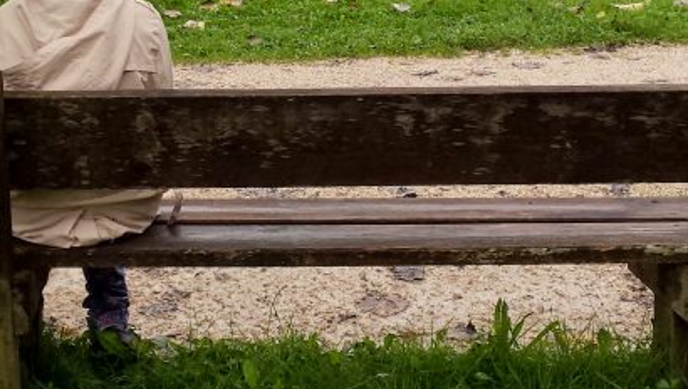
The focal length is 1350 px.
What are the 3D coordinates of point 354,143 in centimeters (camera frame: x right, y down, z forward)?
(3, -13, 347)

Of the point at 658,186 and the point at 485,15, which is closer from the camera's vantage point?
the point at 658,186

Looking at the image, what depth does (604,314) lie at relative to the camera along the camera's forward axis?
5.16m

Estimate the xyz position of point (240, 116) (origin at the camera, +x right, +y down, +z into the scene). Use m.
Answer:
(-0.26, -0.20, 3.40)

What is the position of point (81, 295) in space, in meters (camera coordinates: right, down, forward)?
(-1.01, 0.39, 5.18)

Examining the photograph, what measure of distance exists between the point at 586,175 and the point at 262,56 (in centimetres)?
540

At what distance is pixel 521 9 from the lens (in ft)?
31.7

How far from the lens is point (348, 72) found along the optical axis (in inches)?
333

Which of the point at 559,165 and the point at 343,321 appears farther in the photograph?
the point at 343,321

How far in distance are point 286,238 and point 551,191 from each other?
314cm

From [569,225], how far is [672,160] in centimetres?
46

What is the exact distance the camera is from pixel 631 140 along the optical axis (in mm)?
3514

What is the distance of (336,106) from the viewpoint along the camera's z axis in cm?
342

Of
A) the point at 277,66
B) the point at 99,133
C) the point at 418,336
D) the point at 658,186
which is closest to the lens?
the point at 99,133

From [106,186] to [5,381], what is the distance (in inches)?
27.3

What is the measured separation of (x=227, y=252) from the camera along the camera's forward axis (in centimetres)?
371

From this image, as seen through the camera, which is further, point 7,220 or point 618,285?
point 618,285

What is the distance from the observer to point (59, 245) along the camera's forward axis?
3691 mm

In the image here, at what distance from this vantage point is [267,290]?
5277mm

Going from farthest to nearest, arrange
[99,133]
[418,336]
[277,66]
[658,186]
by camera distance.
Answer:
[277,66] > [658,186] > [418,336] > [99,133]

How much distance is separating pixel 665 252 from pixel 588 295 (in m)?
1.51

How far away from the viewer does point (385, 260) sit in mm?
3726

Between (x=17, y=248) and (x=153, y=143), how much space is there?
0.53 meters
